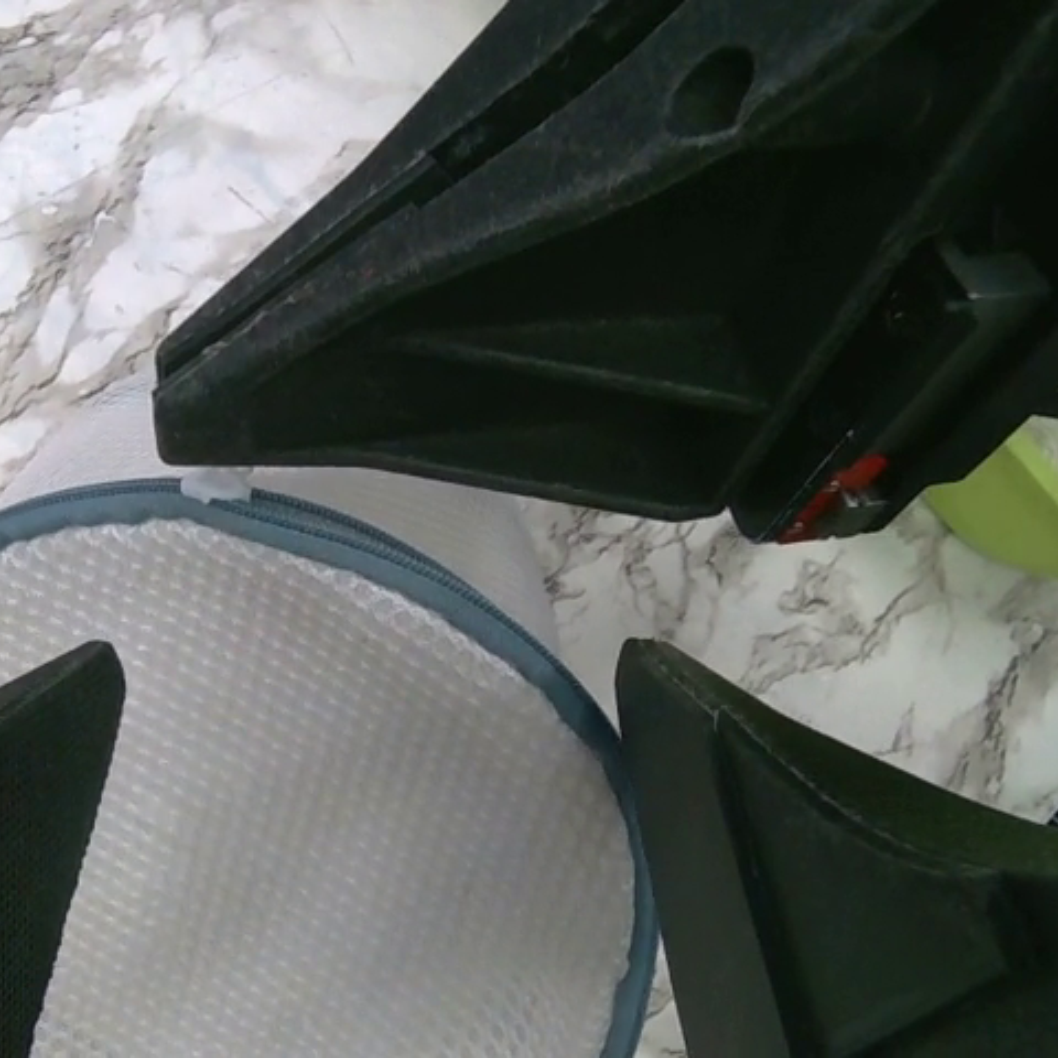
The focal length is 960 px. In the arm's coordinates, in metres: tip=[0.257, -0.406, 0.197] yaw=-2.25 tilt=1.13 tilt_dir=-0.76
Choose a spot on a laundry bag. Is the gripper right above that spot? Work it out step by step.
Laundry bag: pixel (331, 772)
Where the gripper would land: (367, 659)
Offset right in the image ≈ -0.005 m
Offset up in the image ≈ -0.017 m
Image right, in the arm's axes = (cos(yaw), sin(yaw)) = (cos(-2.25), sin(-2.25)) = (-0.628, -0.778)
Image up, in the arm's axes = (-sin(yaw), cos(yaw)) = (0.778, -0.628)
Move = offset right × image right + offset up × image up = -0.005 × (-0.628, -0.778) + (-0.017) × (0.778, -0.628) = (-0.010, 0.015) m
New position = tip + move = (0.257, -0.406) + (-0.010, 0.015) = (0.247, -0.391) m
Distance to move = √((-0.010)² + 0.015²) = 0.018 m
Lined up (within 0.02 m)? 0.018 < 0.02, so yes
